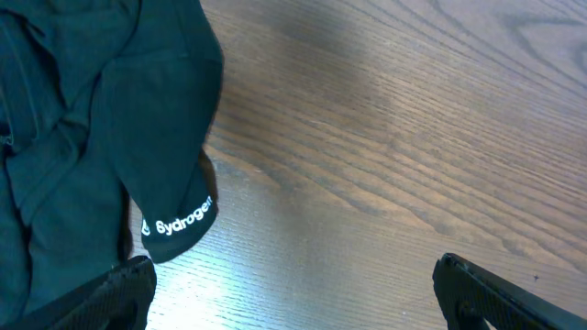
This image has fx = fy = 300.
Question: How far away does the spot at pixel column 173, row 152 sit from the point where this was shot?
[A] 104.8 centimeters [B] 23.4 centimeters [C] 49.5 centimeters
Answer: [B]

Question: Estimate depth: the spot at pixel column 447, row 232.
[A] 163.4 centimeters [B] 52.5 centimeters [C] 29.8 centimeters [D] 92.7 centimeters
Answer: [C]

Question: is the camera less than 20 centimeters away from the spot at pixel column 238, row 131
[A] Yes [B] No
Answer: [B]

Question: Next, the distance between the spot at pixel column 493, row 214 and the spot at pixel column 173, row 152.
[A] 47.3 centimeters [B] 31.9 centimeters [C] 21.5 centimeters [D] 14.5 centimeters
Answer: [B]

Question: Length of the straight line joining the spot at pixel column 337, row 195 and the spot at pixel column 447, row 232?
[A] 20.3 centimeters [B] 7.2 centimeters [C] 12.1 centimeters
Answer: [C]

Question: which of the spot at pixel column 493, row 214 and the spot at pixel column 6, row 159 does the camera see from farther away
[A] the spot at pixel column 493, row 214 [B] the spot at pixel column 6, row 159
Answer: [A]

